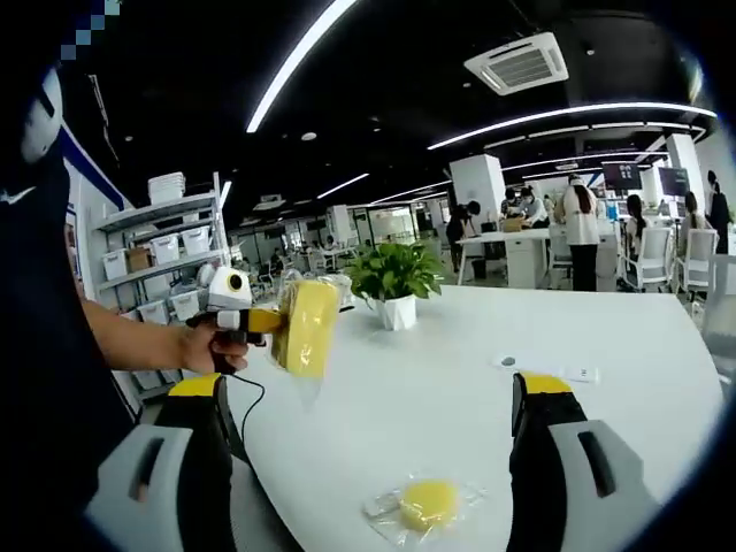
> By the rule that equal-sized things look smaller with distance, which of two equal-sized objects at these positions would seem largest, the yellow silicone block seen at (303, 342) or the potted green plant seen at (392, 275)?
the yellow silicone block
> Suppose the yellow silicone block seen at (303, 342) were placed in the potted green plant's spot. Would it appear smaller in the camera image than it does now?
yes
